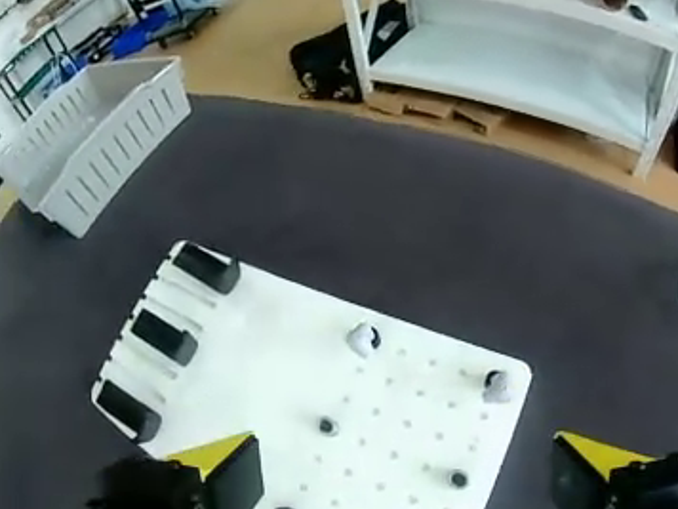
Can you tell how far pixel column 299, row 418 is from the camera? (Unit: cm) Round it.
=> 23
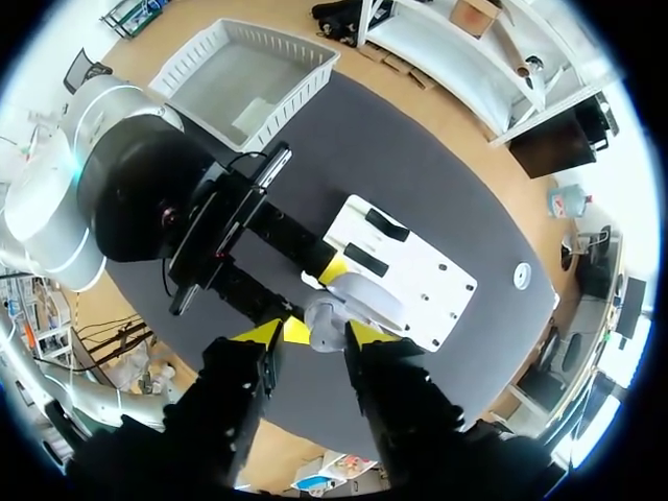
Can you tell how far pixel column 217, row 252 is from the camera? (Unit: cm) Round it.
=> 12
